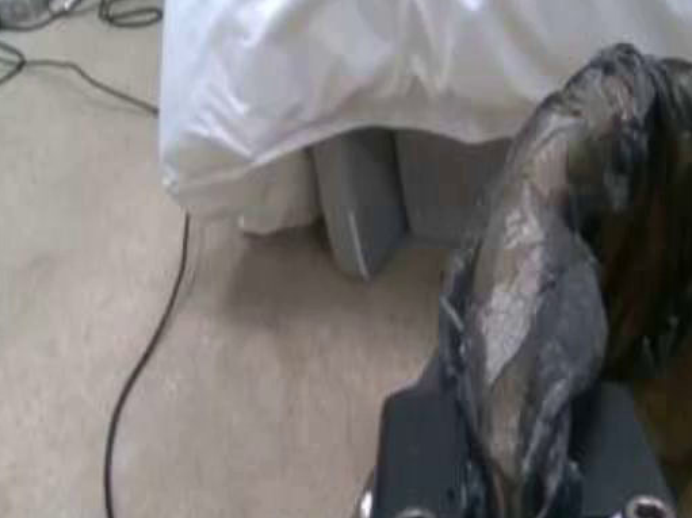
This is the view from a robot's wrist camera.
- What depth does the camera see the spot at (x=409, y=288) at? [inches] Tell me briefly.
- About 35.0 inches.
- depth of the spot at (x=291, y=241) relative to the spot at (x=509, y=15), how much more
[inches] Tell me briefly.
- Roughly 17.3 inches farther from the camera.
- How far away does the spot at (x=3, y=456) sit from the point where this was shot? [inches] Tell me briefly.
- Close to 33.0 inches.
